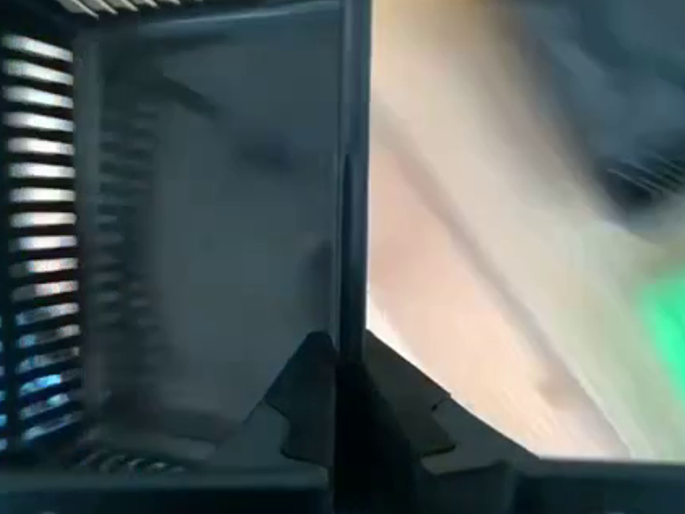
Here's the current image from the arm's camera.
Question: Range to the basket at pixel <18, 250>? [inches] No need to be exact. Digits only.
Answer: 5

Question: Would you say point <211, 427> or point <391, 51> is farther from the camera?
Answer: point <391, 51>

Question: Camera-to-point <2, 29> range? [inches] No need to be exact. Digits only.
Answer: 5

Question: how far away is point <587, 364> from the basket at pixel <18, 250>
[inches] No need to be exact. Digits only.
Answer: 10

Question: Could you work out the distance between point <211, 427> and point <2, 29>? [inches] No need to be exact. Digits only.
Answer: 5

